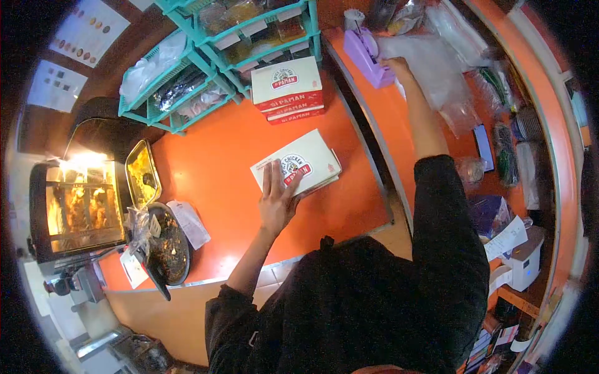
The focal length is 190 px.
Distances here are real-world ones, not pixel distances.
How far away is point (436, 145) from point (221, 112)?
2.288ft

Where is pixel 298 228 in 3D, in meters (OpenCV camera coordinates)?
(-0.014, 0.109, 0.602)

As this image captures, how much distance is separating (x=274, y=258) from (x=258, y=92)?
494 mm

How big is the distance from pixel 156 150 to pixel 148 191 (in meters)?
0.19

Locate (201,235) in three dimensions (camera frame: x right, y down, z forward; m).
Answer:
(-0.373, 0.153, 0.622)

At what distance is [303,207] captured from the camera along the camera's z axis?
1.975 feet

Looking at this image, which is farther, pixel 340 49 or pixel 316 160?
pixel 340 49

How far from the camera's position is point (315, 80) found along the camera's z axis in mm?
406

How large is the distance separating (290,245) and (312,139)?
0.34 m

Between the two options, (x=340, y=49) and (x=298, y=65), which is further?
(x=340, y=49)

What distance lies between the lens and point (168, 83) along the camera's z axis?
0.42 meters

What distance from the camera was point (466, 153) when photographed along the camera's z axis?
1.255 ft

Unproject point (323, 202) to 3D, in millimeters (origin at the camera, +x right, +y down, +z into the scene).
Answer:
(64, 29, 599)

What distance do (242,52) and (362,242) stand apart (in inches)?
26.03

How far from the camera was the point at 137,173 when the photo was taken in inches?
25.80

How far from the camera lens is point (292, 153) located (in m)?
0.42

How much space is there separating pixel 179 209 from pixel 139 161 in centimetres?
34.3

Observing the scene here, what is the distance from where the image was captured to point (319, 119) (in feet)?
2.06

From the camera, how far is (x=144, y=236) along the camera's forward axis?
58.8 cm

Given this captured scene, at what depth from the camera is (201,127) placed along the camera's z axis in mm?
647
